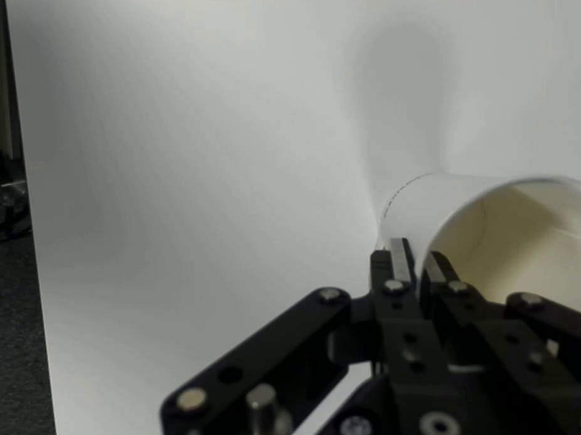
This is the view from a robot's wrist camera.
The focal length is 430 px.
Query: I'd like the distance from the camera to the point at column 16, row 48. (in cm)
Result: 35.4
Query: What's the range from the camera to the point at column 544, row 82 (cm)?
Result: 32.1
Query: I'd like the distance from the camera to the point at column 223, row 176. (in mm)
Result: 363
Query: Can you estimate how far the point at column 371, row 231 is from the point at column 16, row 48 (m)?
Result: 0.319
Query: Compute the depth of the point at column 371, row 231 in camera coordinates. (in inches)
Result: 14.3
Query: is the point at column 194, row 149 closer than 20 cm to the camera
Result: nope
